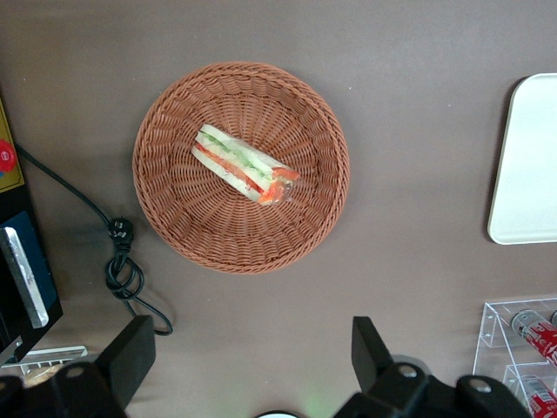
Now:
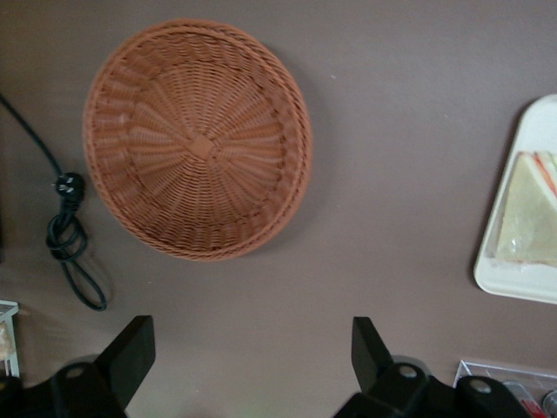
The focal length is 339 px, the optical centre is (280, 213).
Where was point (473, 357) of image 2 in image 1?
[494, 298]
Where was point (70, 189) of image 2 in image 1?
[124, 233]
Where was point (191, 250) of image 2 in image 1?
[252, 265]
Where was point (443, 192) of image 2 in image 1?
[455, 169]
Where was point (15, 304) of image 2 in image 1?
[83, 347]
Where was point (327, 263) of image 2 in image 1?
[366, 248]
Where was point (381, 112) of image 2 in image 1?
[395, 112]
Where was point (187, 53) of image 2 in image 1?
[219, 91]
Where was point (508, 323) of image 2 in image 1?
[519, 264]
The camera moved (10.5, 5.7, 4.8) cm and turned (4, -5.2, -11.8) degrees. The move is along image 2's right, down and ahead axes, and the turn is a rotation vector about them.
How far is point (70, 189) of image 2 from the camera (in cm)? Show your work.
In image 1: (124, 233)
Lens distortion: small
Without the rotation = (124, 233) rotated by (-4, 5.2, 11.8) degrees = (156, 227)
Shift in x = 156 - 70 = 86 px
Pixels from centre = 156 - 280 = -124 px
Depth = (focal length · move right - pixels from centre · move ahead) / shift = (339 · 10.5 - (-124) · 4.8) / 86 = (3559.5 - (-595.2)) / 86 = 4154.7 / 86 = 48.3 cm
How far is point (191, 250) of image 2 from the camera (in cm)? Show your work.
In image 1: (252, 265)
Lens distortion: small
Without the rotation = (252, 265) rotated by (-4, 5.2, 11.8) degrees = (270, 285)
Shift in x = 270 - 191 = 79 px
Pixels from centre = 270 - 280 = -10 px
Depth = (focal length · move right - pixels from centre · move ahead) / shift = (339 · 10.5 - (-10) · 4.8) / 79 = (3559.5 - (-48)) / 79 = 3607.5 / 79 = 45.7 cm
